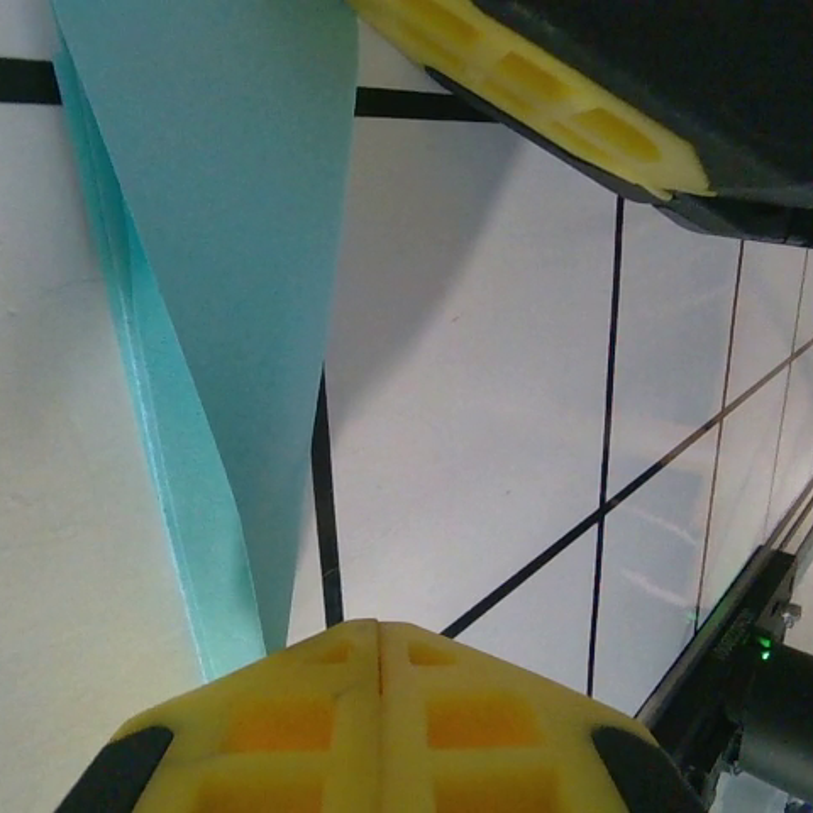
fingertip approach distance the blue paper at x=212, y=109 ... 16 mm
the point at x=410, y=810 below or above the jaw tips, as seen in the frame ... Below
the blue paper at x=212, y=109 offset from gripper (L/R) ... 19 mm left
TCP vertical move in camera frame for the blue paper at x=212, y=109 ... Up
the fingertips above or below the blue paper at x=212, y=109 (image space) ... Below
